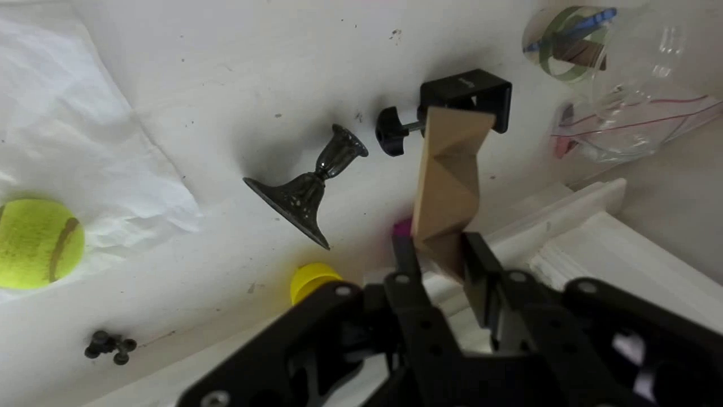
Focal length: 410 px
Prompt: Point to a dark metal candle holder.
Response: x=305, y=194

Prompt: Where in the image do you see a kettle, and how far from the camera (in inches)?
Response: I can't spot any kettle.

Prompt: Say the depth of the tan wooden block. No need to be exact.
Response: 6 inches.

